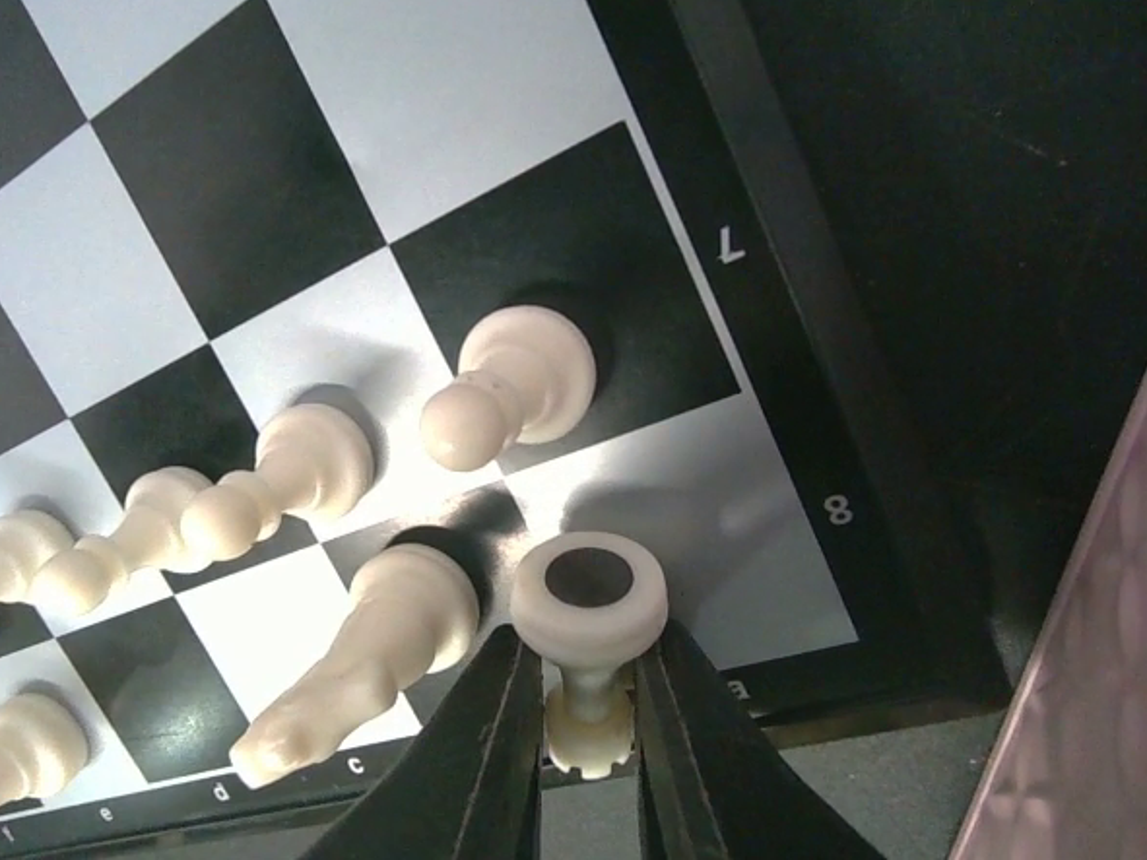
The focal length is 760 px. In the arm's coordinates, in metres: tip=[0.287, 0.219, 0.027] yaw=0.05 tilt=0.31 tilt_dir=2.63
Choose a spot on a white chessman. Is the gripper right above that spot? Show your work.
White chessman: pixel (410, 628)
Going straight down, the gripper lands at: (590, 660)
Gap right in the image ≈ -0.021 m
Gap up in the image ≈ 0.006 m
Image right, in the arm's axes = (cos(yaw), sin(yaw)) = (cos(0.05), sin(0.05)) = (0.999, 0.050)
Image up, in the arm's axes = (-sin(yaw), cos(yaw)) = (-0.050, 0.999)
Move = gap right × image right + gap up × image up = -0.021 × (0.999, 0.050) + 0.006 × (-0.050, 0.999) = (-0.021, 0.005) m
Goal = tip + move = (0.287, 0.219) + (-0.021, 0.005) = (0.266, 0.224) m
Distance to move = √((-0.021)² + 0.005²) = 0.022 m
Lined up (within 0.02 m)? 0.022 ≥ 0.02, so no
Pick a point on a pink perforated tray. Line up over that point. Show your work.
Pink perforated tray: pixel (1091, 773)
Going straight down, the gripper lands at: (590, 660)
Gap right in the image ≈ 0.055 m
Gap up in the image ≈ -0.002 m
Image right, in the arm's axes = (cos(yaw), sin(yaw)) = (cos(0.05), sin(0.05)) = (0.999, 0.050)
Image up, in the arm's axes = (-sin(yaw), cos(yaw)) = (-0.050, 0.999)
Move = gap right × image right + gap up × image up = 0.055 × (0.999, 0.050) + (-0.002) × (-0.050, 0.999) = (0.055, 0.001) m
Goal = tip + move = (0.287, 0.219) + (0.055, 0.001) = (0.342, 0.220) m
Distance to move = √(0.055² + 0.001²) = 0.055 m
Lined up before moving (within 0.02 m)? 0.055 ≥ 0.02, so no
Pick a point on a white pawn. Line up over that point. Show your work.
White pawn: pixel (523, 389)
Going straight down, the gripper lands at: (590, 660)
Gap right in the image ≈ -0.004 m
Gap up in the image ≈ 0.038 m
Image right, in the arm's axes = (cos(yaw), sin(yaw)) = (cos(0.05), sin(0.05)) = (0.999, 0.050)
Image up, in the arm's axes = (-sin(yaw), cos(yaw)) = (-0.050, 0.999)
Move = gap right × image right + gap up × image up = -0.004 × (0.999, 0.050) + 0.038 × (-0.050, 0.999) = (-0.006, 0.038) m
Goal = tip + move = (0.287, 0.219) + (-0.006, 0.038) = (0.281, 0.257) m
Distance to move = √((-0.006)² + 0.038²) = 0.038 m
Lined up before moving (within 0.02 m)? 0.038 ≥ 0.02, so no
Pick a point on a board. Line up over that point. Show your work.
Board: pixel (262, 160)
Going straight down, the gripper lands at: (590, 660)
Gap right in the image ≈ -0.041 m
Gap up in the image ≈ 0.061 m
Image right, in the arm's axes = (cos(yaw), sin(yaw)) = (cos(0.05), sin(0.05)) = (0.999, 0.050)
Image up, in the arm's axes = (-sin(yaw), cos(yaw)) = (-0.050, 0.999)
Move = gap right × image right + gap up × image up = -0.041 × (0.999, 0.050) + 0.061 × (-0.050, 0.999) = (-0.044, 0.059) m
Goal = tip + move = (0.287, 0.219) + (-0.044, 0.059) = (0.243, 0.278) m
Distance to move = √((-0.044)² + 0.059²) = 0.074 m
Lined up before moving (within 0.02 m)? 0.074 ≥ 0.02, so no
